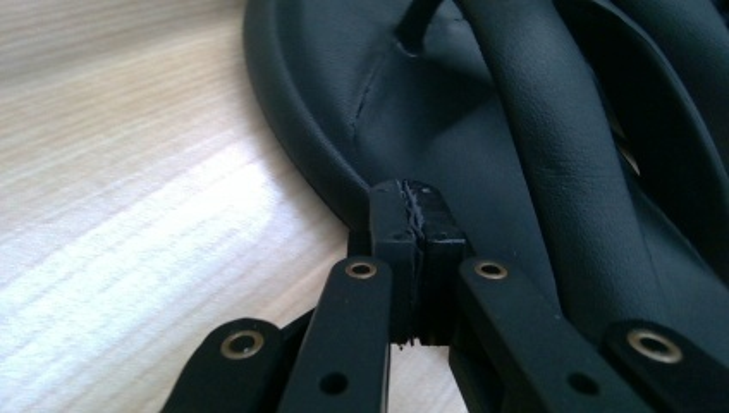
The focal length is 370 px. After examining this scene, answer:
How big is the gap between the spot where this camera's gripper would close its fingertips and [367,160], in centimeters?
2.0

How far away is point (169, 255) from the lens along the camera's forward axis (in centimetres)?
10.7

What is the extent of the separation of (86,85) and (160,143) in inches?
1.11

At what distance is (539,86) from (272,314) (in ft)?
0.309

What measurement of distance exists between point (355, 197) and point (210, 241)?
0.046 meters

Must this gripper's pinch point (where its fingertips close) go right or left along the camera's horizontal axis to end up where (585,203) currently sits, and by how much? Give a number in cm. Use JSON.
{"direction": "right", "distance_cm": 4.0}

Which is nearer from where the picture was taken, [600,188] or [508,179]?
[600,188]

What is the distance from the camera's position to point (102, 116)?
0.113m

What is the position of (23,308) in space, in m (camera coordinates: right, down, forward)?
(-0.085, 0.025, 0.092)

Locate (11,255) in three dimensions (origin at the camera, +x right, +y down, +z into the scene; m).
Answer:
(-0.090, 0.012, 0.095)

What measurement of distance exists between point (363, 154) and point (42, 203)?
9.1cm

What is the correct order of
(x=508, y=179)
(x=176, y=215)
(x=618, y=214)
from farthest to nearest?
(x=508, y=179)
(x=176, y=215)
(x=618, y=214)

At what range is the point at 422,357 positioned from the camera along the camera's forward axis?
124 mm

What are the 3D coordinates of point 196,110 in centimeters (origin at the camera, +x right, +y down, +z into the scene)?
(-5.6, -3.2, 12.4)

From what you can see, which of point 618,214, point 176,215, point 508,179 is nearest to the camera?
point 618,214

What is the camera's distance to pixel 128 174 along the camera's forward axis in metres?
0.110

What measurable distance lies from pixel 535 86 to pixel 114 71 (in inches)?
4.94

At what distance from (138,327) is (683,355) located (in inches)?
4.61

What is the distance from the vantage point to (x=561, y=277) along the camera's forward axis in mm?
89

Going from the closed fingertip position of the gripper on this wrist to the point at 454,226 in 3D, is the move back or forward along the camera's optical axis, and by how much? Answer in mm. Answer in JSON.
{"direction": "back", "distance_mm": 27}

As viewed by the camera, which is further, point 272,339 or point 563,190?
point 563,190

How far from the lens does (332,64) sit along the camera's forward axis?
0.130 meters

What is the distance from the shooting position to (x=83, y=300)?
97 mm

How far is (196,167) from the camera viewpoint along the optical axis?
0.118 meters

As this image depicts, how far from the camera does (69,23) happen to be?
119 millimetres

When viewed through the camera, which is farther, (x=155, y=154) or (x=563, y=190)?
(x=155, y=154)

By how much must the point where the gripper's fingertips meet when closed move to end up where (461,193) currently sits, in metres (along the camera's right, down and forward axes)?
(0.026, -0.007, 0.028)
